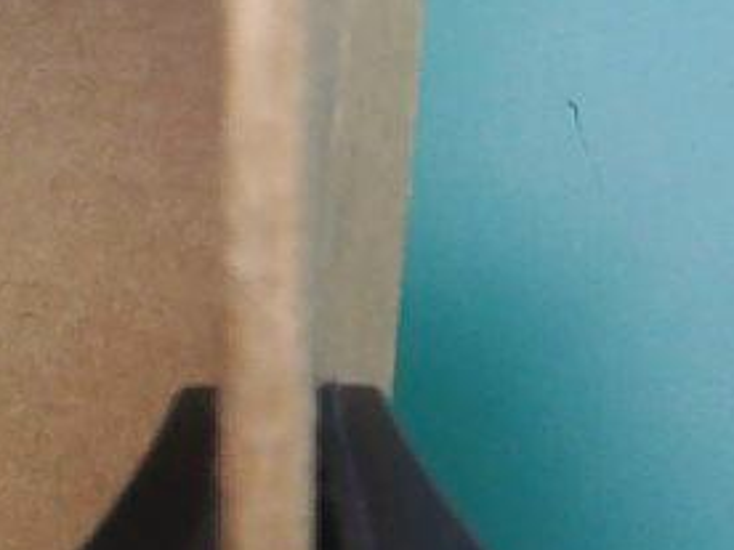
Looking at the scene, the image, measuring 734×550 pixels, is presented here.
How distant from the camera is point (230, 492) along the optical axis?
0.280 ft

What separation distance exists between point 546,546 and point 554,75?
116 millimetres

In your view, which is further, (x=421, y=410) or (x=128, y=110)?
(x=421, y=410)

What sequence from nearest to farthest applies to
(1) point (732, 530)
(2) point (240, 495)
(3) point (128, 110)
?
(2) point (240, 495) → (3) point (128, 110) → (1) point (732, 530)

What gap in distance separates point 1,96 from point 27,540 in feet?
0.201

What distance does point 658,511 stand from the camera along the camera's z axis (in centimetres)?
31.8

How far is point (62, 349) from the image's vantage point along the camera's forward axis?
0.179m

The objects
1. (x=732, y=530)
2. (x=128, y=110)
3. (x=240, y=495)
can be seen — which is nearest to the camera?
(x=240, y=495)

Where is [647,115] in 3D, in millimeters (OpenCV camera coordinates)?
(70, -40, 335)

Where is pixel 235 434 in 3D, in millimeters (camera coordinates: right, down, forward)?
(-8, 10, 84)

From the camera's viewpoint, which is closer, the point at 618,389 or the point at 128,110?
the point at 128,110

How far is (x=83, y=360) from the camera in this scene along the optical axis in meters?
0.179

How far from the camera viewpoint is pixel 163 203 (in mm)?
176

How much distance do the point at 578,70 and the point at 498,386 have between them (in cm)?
8.4

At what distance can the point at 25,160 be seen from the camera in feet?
0.573

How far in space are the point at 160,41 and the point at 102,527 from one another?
93 mm

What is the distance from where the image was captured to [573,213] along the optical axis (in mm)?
334

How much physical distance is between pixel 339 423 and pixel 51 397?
0.080 m

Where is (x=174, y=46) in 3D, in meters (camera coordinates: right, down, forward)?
(-0.026, -0.030, 0.172)

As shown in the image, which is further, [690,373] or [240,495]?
[690,373]

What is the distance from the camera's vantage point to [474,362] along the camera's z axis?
1.093 ft

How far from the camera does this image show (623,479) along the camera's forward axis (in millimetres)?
321
